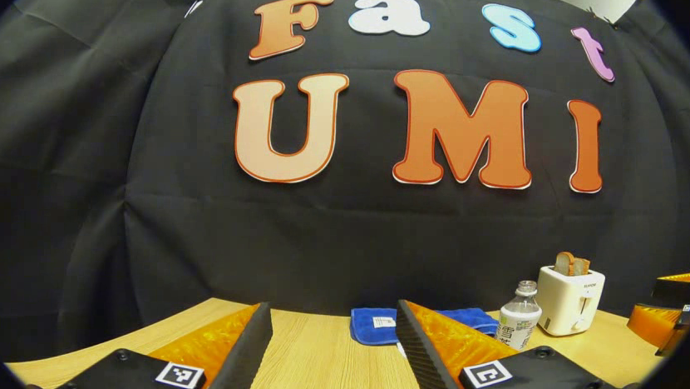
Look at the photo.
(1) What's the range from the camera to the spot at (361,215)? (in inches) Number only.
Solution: 26
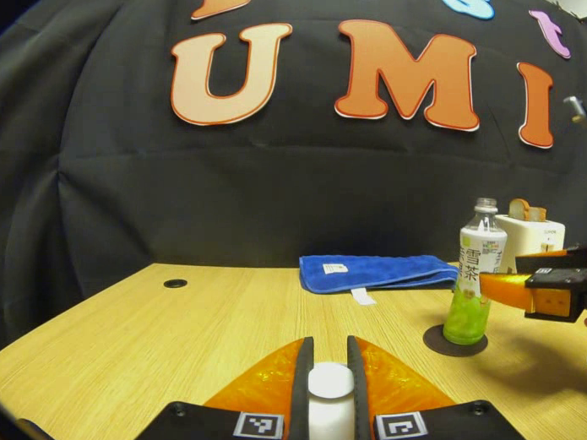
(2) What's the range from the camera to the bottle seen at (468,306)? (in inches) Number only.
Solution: 11
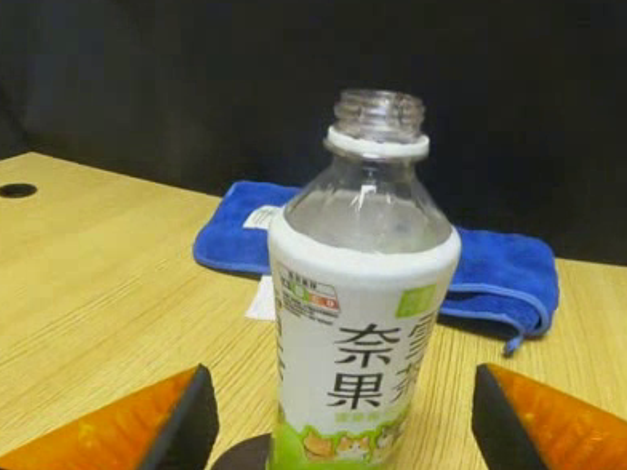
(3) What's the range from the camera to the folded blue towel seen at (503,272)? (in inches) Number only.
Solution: 16
